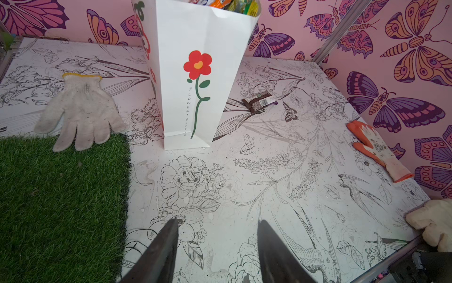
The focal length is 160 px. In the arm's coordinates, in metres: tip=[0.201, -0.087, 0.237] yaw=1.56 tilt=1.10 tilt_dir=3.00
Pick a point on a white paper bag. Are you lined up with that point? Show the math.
White paper bag: pixel (195, 37)
Spot straight below the gripper: (182, 249)
Gap right in the picture ≈ -0.026 m (as if seen from straight overhead; perspective puts the point's pixel right of the landing spot)
Gap up in the picture ≈ 0.187 m
Picture right, in the arm's axes = (cos(yaw), sin(yaw)) = (cos(1.56), sin(1.56)) = (0.011, 1.000)
Picture up, in the arm's axes = (-sin(yaw), cos(yaw)) = (-1.000, 0.011)
Move = gap right · picture right + gap up · picture up = -0.026 · (0.011, 1.000) + 0.187 · (-1.000, 0.011) = (-0.187, -0.024) m
Goal = tip + move = (0.201, -0.087) + (-0.187, -0.024) = (0.014, -0.111) m
Length of the move = √((-0.187)² + (-0.024)²) = 0.189 m
Lined up (within 0.02 m)? 0.189 ≥ 0.02, so no
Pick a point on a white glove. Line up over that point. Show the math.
White glove: pixel (85, 103)
Spot straight below the gripper: (182, 249)
Gap right in the picture ≈ -0.249 m
Gap up in the picture ≈ 0.259 m
Picture right, in the arm's axes = (cos(yaw), sin(yaw)) = (cos(1.56), sin(1.56)) = (0.011, 1.000)
Picture up, in the arm's axes = (-sin(yaw), cos(yaw)) = (-1.000, 0.011)
Move = gap right · picture right + gap up · picture up = -0.249 · (0.011, 1.000) + 0.259 · (-1.000, 0.011) = (-0.262, -0.246) m
Goal = tip + move = (0.201, -0.087) + (-0.262, -0.246) = (-0.061, -0.333) m
Length of the move = √((-0.262)² + (-0.246)²) = 0.359 m
Lined up already (within 0.02 m)? 0.359 ≥ 0.02, so no
